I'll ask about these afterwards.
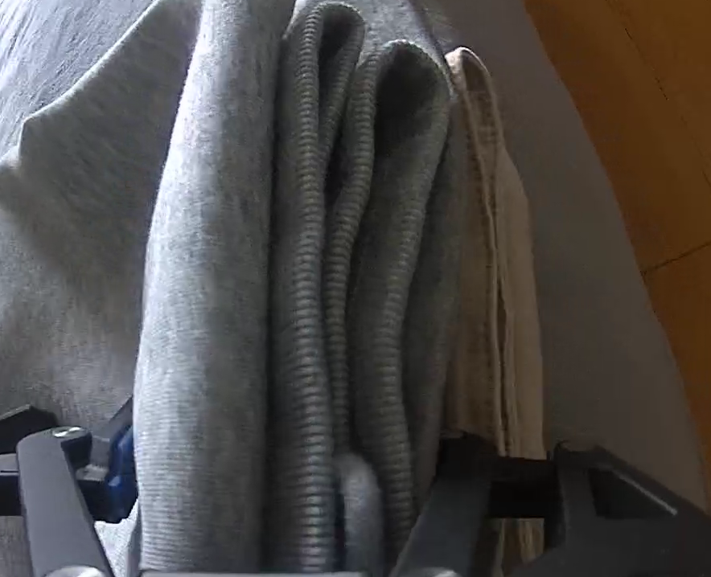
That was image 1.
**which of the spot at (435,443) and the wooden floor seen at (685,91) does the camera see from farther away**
the wooden floor seen at (685,91)

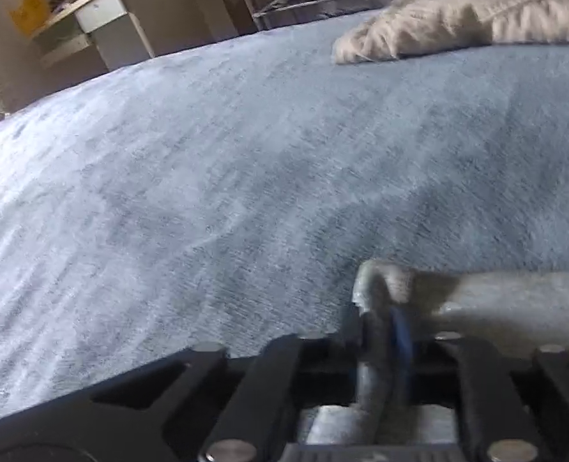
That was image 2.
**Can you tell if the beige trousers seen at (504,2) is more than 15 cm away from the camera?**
yes

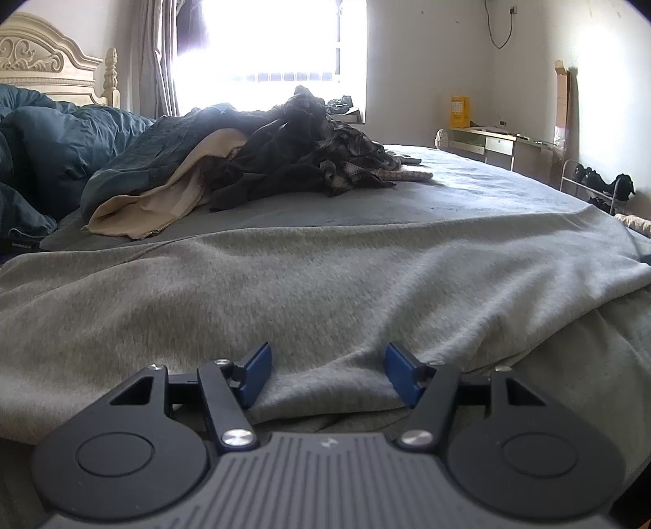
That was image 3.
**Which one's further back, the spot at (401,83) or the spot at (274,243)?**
the spot at (401,83)

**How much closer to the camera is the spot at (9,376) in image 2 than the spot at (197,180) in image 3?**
23.0 cm

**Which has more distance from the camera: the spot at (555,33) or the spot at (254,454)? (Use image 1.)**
the spot at (555,33)

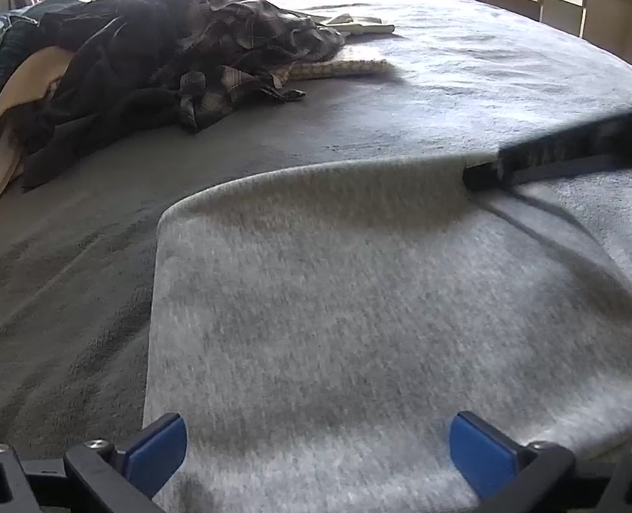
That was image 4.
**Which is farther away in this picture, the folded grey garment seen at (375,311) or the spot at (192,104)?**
the spot at (192,104)

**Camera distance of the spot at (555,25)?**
approx. 160.6 cm

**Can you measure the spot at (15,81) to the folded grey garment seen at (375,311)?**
approx. 54.7 cm

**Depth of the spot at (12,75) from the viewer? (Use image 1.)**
approx. 56.7 cm

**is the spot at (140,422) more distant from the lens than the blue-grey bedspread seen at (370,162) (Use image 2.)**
no

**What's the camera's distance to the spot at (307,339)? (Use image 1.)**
approx. 8.5 cm

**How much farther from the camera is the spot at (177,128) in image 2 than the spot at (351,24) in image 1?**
32.2 cm

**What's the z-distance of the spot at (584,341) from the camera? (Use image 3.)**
approx. 16.2 cm

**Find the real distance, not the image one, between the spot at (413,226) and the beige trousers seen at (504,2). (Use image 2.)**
approx. 20.5 cm

